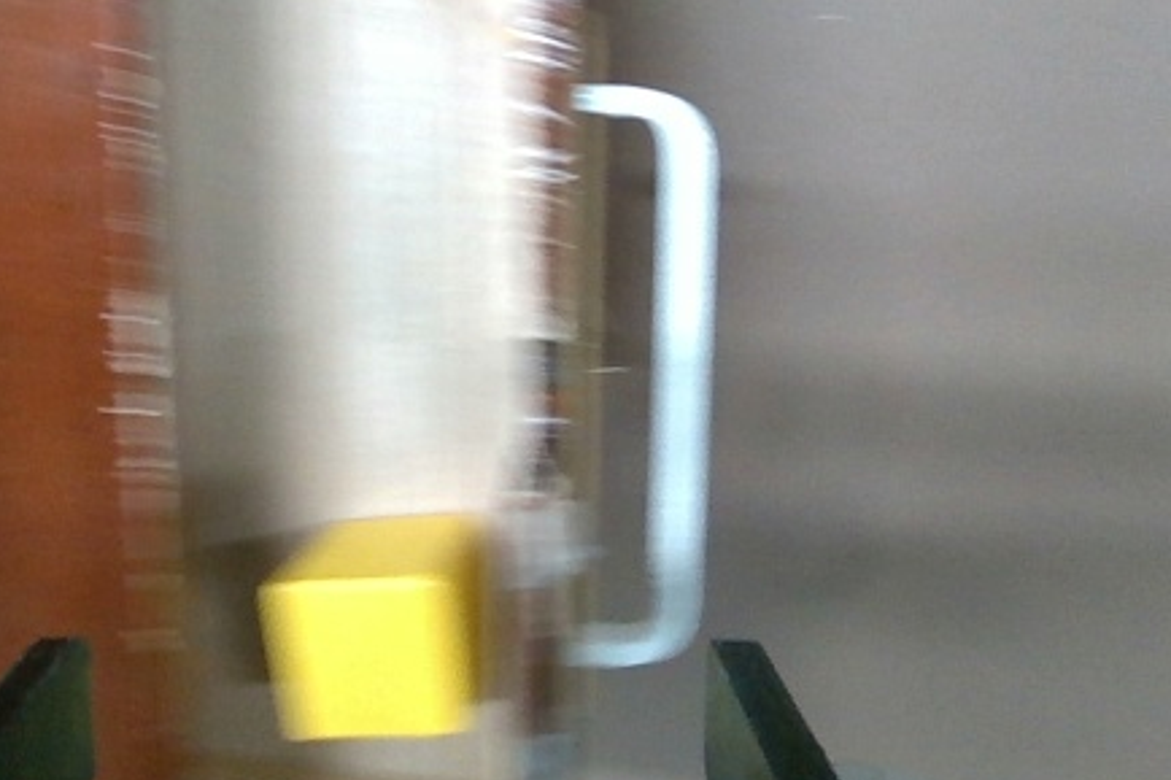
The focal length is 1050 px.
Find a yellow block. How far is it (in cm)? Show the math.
Position in the image: (370, 619)
Opposite edges: (370, 519), (370, 735)
Size in pixels = 735 - 519 = 216 px
Actual size: about 6.1 cm
Distance from the camera = focal length * actual size / size in pixels = 1050 * 6.1 / 216 = 29.7 cm
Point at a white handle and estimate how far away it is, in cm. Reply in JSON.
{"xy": [683, 282], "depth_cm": 42.8}
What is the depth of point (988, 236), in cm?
39.9
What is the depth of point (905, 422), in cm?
41.8
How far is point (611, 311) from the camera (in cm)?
43.8
